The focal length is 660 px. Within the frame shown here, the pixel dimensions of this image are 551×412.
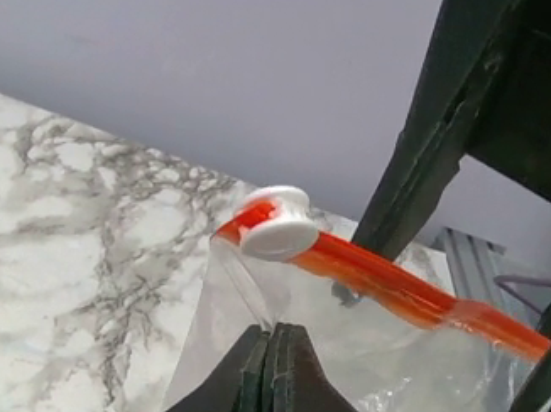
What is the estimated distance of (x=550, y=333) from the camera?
521 mm

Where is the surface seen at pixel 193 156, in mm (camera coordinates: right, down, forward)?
(-98, -59, 809)

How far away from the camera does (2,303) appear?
488mm

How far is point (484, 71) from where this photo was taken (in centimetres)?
16.9

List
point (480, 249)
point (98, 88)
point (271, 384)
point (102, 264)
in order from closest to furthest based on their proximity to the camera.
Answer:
point (271, 384) < point (102, 264) < point (98, 88) < point (480, 249)

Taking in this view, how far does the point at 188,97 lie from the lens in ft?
2.539

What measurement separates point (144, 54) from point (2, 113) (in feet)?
0.536

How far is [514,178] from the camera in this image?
0.692ft

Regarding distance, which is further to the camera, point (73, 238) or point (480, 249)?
point (480, 249)

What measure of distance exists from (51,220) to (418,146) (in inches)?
19.03

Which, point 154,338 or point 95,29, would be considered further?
point 95,29

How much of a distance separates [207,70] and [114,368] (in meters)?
0.394

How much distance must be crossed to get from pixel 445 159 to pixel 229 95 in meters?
0.609

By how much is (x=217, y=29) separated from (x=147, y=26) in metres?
0.076

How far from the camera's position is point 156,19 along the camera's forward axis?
0.736 meters

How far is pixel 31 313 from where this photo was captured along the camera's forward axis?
1.606 ft

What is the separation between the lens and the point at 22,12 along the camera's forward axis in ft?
2.446

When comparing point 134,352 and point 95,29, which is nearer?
point 134,352

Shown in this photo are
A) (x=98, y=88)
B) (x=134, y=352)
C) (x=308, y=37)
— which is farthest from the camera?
(x=98, y=88)

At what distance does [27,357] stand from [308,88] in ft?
1.428

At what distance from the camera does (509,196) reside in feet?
2.674

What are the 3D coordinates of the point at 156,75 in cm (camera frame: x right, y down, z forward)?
(-13.3, -14.6, 76.5)

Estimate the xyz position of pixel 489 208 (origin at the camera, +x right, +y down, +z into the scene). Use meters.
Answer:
(0.270, 0.004, 0.827)
